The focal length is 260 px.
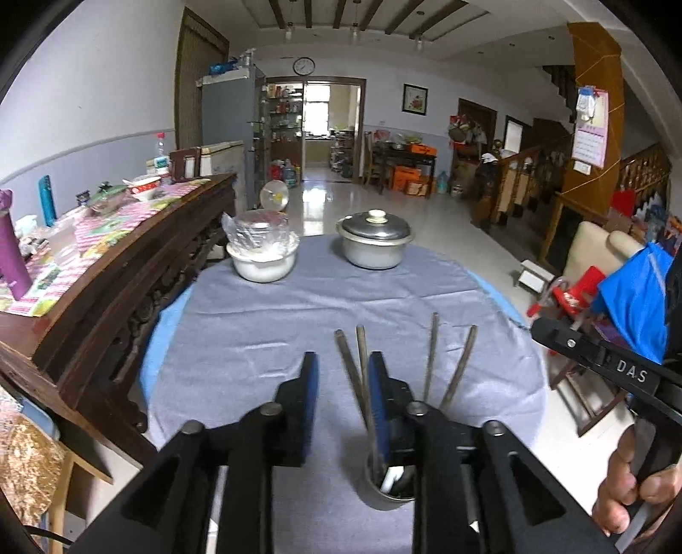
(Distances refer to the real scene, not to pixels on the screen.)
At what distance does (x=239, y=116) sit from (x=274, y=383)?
3017mm

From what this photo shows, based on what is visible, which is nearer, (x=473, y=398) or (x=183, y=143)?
(x=473, y=398)

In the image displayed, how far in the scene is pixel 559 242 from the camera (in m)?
1.794

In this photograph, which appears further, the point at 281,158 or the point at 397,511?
the point at 281,158

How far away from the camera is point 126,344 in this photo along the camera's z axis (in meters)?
0.367

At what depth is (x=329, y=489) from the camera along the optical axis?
0.864 ft

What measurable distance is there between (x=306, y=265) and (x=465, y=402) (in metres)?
0.528

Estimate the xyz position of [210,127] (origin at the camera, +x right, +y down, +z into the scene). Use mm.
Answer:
(-1491, -1893, 2292)

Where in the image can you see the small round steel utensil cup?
(383, 489)

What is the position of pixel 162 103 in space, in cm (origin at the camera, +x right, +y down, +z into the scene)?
(-157.2, -166.3, 143.1)

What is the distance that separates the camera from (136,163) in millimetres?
1344

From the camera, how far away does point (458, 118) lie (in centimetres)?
390.1

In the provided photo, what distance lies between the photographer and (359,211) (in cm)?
316.4

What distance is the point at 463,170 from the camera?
14.058 ft

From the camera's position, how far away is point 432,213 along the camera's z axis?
10.982 ft

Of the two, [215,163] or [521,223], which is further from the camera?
[521,223]

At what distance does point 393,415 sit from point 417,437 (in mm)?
12

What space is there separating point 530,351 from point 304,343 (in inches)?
19.71
